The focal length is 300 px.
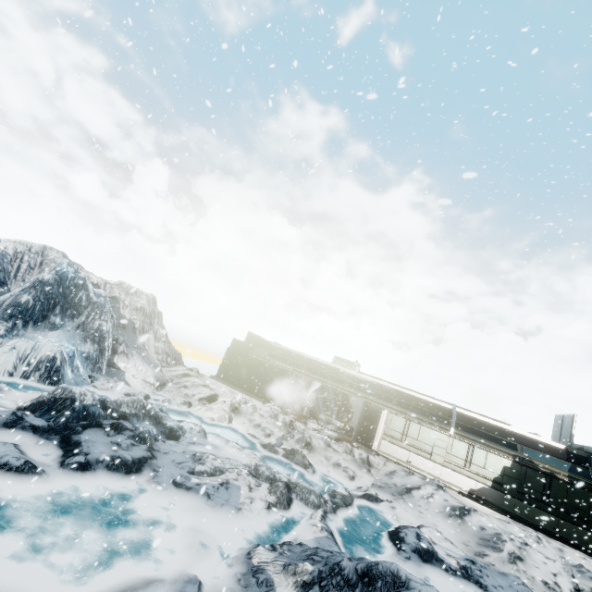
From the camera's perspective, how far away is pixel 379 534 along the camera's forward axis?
10758 millimetres

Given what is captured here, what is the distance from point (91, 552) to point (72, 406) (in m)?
4.96

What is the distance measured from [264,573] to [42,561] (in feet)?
13.2

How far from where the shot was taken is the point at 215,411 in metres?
17.0

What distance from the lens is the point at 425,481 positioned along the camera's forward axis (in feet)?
51.9

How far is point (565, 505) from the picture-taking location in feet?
49.5

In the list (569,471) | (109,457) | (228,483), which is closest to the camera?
(109,457)

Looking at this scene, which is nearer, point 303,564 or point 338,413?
point 303,564

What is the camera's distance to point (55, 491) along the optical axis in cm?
679

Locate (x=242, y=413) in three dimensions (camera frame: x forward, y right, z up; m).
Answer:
(18.16, -3.26, -7.23)

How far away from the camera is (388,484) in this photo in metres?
15.2

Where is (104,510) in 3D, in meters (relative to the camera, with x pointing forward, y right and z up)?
(6.91, -4.48, -5.00)

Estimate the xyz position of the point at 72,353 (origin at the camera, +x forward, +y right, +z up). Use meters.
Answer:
(14.81, -11.18, -2.89)

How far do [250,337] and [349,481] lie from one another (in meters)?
16.9

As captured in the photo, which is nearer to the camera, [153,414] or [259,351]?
[153,414]

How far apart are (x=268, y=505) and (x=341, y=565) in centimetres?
389

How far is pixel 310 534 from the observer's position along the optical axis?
8.67 m

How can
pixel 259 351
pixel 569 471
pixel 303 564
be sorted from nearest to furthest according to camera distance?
1. pixel 303 564
2. pixel 569 471
3. pixel 259 351

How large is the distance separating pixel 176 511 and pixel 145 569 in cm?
189

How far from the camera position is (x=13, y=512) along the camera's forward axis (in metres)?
5.92

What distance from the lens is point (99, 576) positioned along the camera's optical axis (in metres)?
5.24

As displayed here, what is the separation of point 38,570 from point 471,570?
12.0 m

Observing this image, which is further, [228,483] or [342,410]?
[342,410]
